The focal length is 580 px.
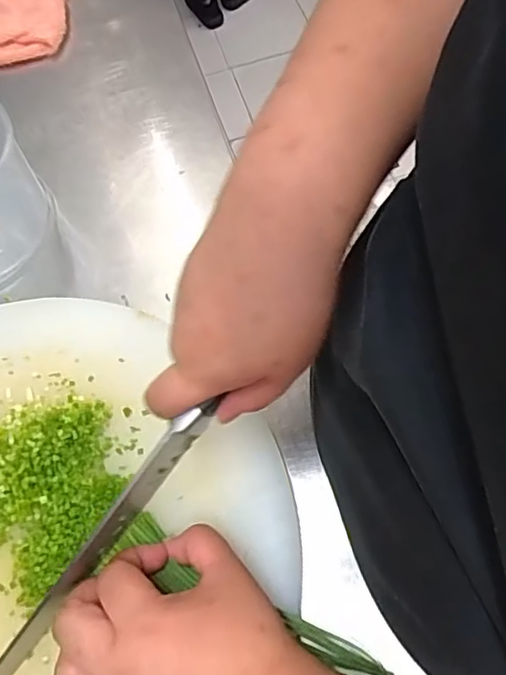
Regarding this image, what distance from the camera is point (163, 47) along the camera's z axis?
60.1cm

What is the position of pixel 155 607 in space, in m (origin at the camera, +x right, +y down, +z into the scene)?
(-0.047, 0.130, 0.288)

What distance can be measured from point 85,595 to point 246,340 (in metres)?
0.165

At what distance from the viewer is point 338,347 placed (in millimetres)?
292

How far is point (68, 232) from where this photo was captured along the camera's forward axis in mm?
510

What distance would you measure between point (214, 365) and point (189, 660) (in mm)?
137

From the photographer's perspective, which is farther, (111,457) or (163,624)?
(111,457)

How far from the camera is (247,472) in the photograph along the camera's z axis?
37.8 cm

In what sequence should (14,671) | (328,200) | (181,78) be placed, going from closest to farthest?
(328,200) → (14,671) → (181,78)

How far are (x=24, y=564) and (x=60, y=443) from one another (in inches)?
2.88

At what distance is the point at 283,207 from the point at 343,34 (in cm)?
8.8

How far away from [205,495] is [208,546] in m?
0.049

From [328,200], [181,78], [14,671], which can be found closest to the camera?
[328,200]

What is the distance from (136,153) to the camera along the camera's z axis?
1.737 ft

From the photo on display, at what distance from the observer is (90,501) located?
1.202 feet

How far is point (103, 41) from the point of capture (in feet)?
1.986

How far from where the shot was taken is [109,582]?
303 millimetres

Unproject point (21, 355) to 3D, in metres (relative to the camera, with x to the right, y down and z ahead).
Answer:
(-0.168, 0.012, 0.429)

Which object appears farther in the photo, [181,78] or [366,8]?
[181,78]

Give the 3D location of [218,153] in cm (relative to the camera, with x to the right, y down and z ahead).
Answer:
(-3.1, -16.9, 52.6)

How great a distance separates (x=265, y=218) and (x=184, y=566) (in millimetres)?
208

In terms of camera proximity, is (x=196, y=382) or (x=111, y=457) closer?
(x=196, y=382)

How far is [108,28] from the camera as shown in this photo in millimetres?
614
